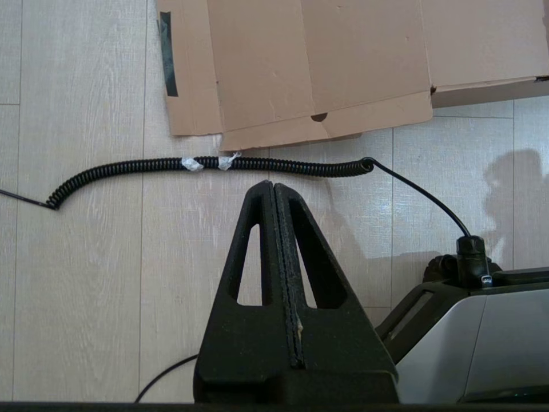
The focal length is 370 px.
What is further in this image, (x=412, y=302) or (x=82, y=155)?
(x=82, y=155)

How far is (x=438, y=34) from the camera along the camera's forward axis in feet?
2.105

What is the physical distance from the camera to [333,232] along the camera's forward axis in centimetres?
62.1

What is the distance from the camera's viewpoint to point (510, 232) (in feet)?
2.145

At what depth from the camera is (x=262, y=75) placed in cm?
58.4

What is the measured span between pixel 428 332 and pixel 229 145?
1.262 ft

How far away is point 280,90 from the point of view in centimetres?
57.8

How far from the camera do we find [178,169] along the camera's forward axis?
0.582 metres

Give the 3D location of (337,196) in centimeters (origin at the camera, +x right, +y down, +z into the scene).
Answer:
(10.1, -1.6, 62.4)

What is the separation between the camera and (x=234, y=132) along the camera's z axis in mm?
598

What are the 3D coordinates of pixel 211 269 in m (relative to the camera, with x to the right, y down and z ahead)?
(-0.104, 0.104, 0.601)

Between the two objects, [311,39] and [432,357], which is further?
[311,39]

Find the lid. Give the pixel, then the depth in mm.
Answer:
(319, 58), 561 mm

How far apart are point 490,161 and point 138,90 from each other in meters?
0.596

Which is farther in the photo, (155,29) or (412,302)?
(155,29)

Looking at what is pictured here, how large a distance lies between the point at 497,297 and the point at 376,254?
261 millimetres

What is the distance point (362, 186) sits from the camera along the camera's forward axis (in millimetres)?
629

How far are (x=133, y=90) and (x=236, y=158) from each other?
20.5 cm
